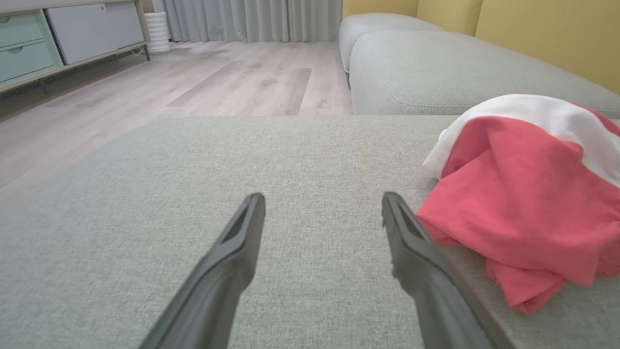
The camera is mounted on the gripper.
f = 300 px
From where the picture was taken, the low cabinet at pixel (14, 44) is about 1506 millimetres away.
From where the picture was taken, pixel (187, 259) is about 203 millimetres away.
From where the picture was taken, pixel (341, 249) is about 201 millimetres away.
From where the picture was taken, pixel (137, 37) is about 2494 millimetres away.
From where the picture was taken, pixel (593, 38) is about 740 millimetres away.
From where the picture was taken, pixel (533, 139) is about 153 millimetres away.
